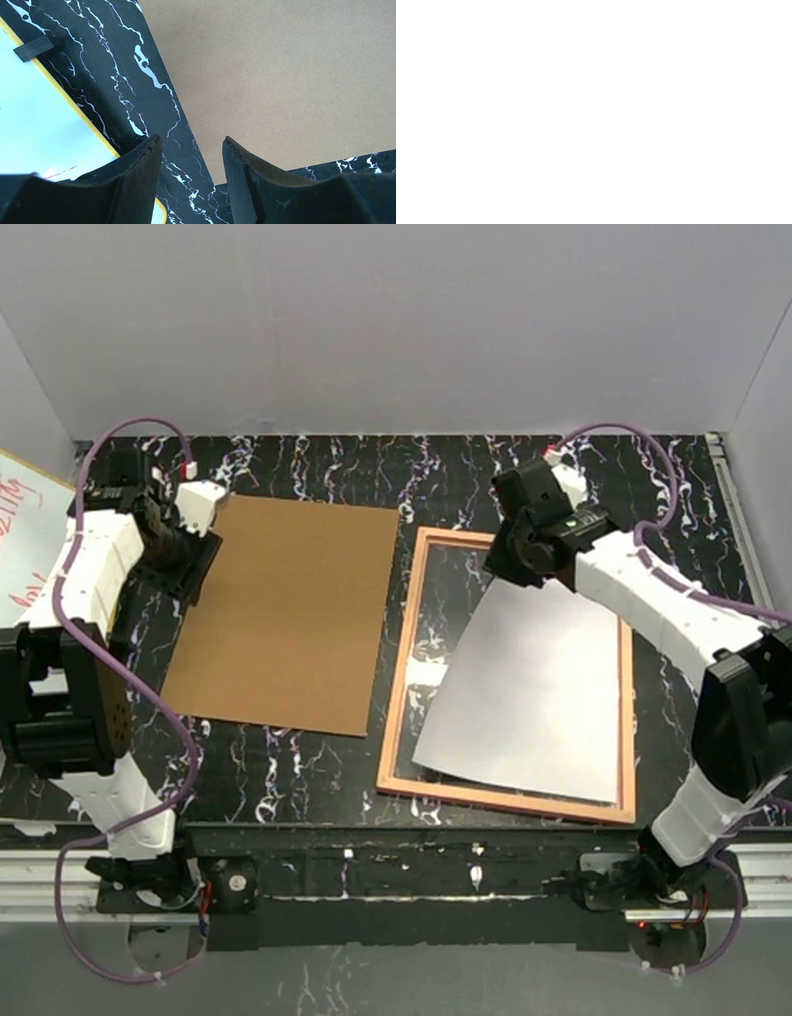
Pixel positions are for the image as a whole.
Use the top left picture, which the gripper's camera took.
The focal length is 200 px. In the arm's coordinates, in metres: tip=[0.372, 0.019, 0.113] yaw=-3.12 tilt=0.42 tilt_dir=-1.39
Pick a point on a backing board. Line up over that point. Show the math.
Backing board: pixel (280, 70)
Spot straight below the gripper: (197, 94)
Gap right in the image: about 0.086 m
Gap up in the image: about 0.030 m
Image right, in the arm's axes = (cos(yaw), sin(yaw)) = (cos(-3.12), sin(-3.12)) = (-1.000, -0.022)
Image up, in the arm's axes = (-sin(yaw), cos(yaw)) = (0.022, -1.000)
Move = gap right * image right + gap up * image up = 0.086 * (-1.000, -0.022) + 0.030 * (0.022, -1.000) = (-0.085, -0.032) m
Target = tip + move = (0.372, 0.019) + (-0.085, -0.032) = (0.287, -0.013) m
Distance to move = sqrt((-0.085)^2 + (-0.032)^2) = 0.091 m
Lined up before moving (within 0.02 m)? 0.091 >= 0.02, so no
